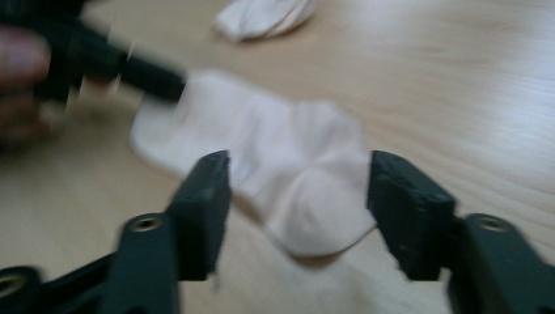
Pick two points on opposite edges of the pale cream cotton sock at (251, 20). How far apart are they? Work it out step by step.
True size ~ 9.3 cm
Endpoints: (215, 20), (304, 20)
Size in the image = 304 - 215 = 89 px
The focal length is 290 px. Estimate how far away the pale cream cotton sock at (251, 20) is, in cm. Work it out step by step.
Distance = focal length * true size / size in the image = 290 * 9.3 / 89 = 30.3 cm
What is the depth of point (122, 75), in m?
0.187
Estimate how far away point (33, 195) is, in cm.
18.9
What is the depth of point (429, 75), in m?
0.220
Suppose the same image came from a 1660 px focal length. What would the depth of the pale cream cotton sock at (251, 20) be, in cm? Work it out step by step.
Distance = focal length * true size / size in the image = 1660 * 9.3 / 89 = 173.5 cm
